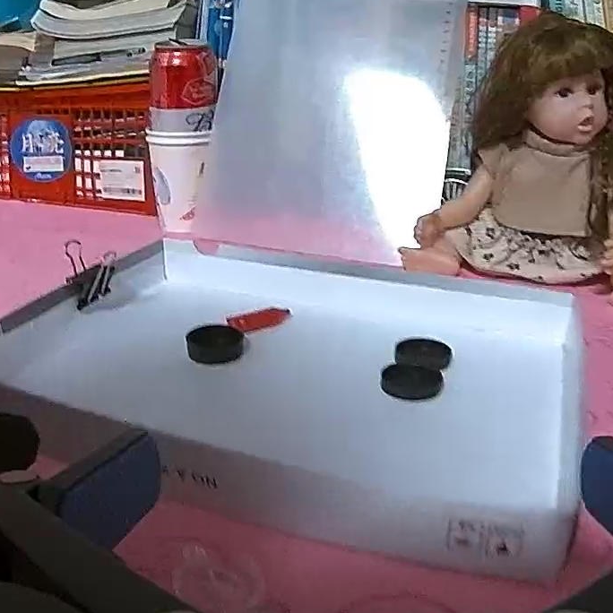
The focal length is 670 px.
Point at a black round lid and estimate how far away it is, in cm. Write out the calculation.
Pixel: (212, 341)
Edges: (186, 344), (244, 344)
Span in pixels = 244 - 186 = 58 px
True span ≈ 3.3 cm
Depth = focal length * true span / span in pixels = 670 * 3.3 / 58 = 38.1 cm
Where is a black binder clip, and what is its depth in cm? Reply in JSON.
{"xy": [93, 281], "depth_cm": 39.7}
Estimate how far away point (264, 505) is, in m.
0.240
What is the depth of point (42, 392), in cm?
32.0
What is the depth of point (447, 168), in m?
0.603
